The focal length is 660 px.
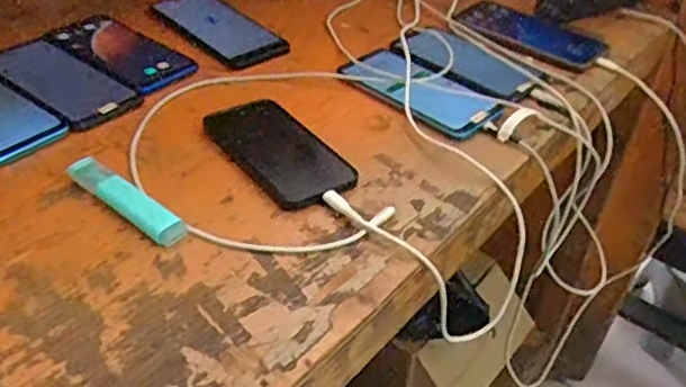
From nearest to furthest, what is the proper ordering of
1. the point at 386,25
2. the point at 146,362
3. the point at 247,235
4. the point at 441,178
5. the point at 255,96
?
1. the point at 146,362
2. the point at 247,235
3. the point at 441,178
4. the point at 255,96
5. the point at 386,25

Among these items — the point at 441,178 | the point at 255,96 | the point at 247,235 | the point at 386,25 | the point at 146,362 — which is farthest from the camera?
the point at 386,25

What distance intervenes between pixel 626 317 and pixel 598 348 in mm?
96

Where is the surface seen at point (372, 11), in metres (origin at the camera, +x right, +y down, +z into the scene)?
(0.036, -0.219, 0.799)

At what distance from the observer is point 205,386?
0.384m

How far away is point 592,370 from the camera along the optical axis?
1.364 metres

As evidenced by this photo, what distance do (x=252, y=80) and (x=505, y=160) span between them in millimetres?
257

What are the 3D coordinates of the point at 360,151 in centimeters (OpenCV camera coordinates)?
(1.5, -3.7, 57.6)

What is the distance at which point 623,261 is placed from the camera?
1.118m

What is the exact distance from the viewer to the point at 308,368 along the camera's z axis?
1.317 feet

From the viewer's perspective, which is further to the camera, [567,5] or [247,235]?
[567,5]

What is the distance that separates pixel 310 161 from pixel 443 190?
0.112m

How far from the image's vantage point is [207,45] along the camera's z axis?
701 millimetres

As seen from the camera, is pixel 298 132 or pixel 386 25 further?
pixel 386 25

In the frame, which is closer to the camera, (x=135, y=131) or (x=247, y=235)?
(x=247, y=235)

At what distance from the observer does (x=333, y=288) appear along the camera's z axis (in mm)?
447

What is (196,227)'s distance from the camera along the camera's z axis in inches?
19.12

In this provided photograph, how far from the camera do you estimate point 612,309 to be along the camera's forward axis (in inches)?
55.57

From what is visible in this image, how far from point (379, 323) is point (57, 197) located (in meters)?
0.262

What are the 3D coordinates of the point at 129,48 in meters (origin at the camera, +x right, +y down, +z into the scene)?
(-0.221, -0.150, 0.686)

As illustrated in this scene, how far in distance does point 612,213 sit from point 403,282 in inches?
28.18

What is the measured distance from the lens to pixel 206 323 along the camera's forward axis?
0.420 metres

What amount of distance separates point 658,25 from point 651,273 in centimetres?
80.9
